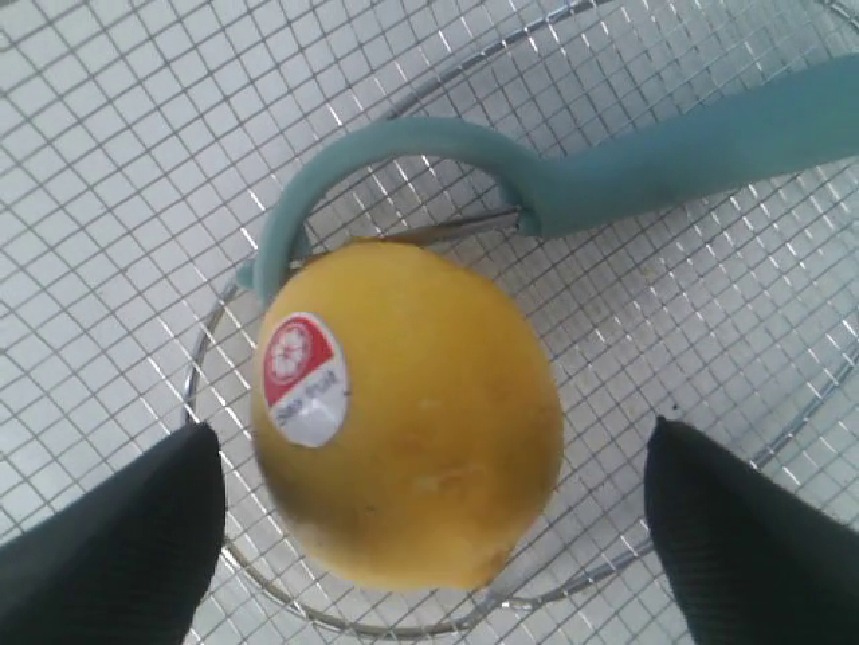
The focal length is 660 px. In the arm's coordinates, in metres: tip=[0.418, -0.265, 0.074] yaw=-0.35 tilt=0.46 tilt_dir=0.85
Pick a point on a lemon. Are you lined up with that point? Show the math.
Lemon: at (410, 419)
Spot straight below the gripper: (436, 468)
Offset right in the picture ≈ -0.007 m
Offset up in the picture ≈ 0.011 m
Picture right, in the arm's axes = (cos(yaw), sin(yaw)) = (cos(-0.35), sin(-0.35)) = (0.939, -0.343)
Picture up, in the arm's axes = (-sin(yaw), cos(yaw)) = (0.343, 0.939)
Move = offset right * picture right + offset up * picture up = -0.007 * (0.939, -0.343) + 0.011 * (0.343, 0.939) = (-0.003, 0.013) m
New position = tip + move = (0.418, -0.265) + (-0.003, 0.013) = (0.415, -0.252) m
Length of the move = sqrt((-0.003)^2 + 0.013^2) = 0.013 m
Lined up (within 0.02 m)? 0.013 < 0.02, so yes
